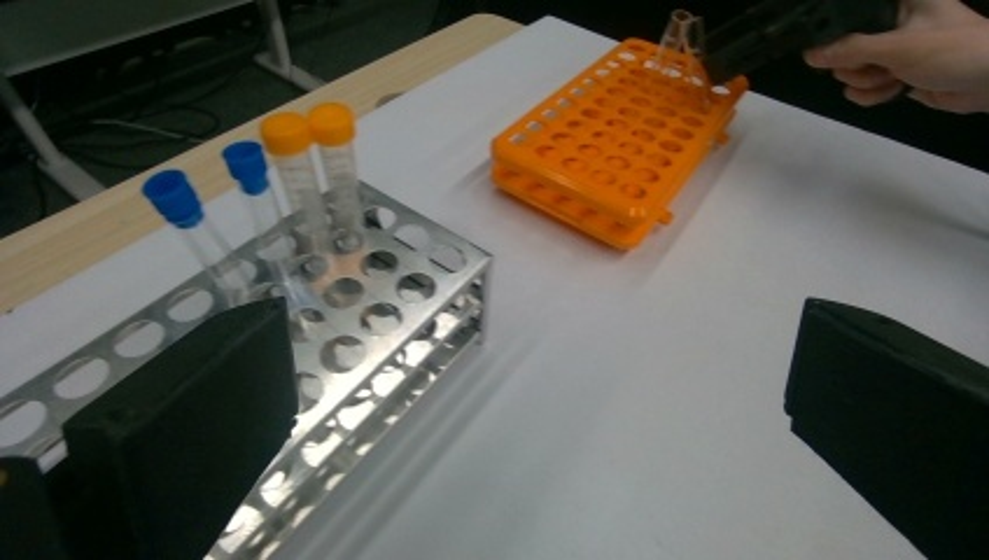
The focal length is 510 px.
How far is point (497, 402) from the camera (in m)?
0.283
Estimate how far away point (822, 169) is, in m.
0.451
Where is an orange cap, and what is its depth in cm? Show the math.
Position in the image: (332, 115)
Endpoints: (311, 124), (353, 124)
Size in pixels = 353 - 311 = 42 px
Real size: about 1.8 cm
Depth = focal length * real size / size in pixels = 510 * 1.8 / 42 = 21.9 cm
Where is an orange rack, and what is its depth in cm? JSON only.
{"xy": [598, 157], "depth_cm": 36.0}
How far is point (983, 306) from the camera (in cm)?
35.5
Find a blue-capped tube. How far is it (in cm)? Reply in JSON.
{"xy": [169, 192], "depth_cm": 18.8}
